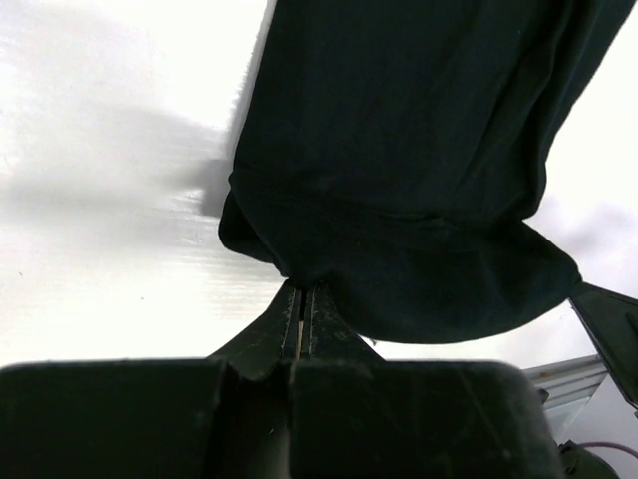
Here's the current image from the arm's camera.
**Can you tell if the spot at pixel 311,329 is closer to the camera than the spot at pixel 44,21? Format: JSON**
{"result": true}

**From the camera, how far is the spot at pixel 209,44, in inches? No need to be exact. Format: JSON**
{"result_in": 6}

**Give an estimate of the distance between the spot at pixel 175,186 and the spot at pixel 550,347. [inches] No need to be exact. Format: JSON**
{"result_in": 20}

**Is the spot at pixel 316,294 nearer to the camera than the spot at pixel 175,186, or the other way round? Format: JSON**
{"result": "spot at pixel 316,294"}

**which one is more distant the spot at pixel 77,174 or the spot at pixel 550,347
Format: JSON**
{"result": "spot at pixel 550,347"}

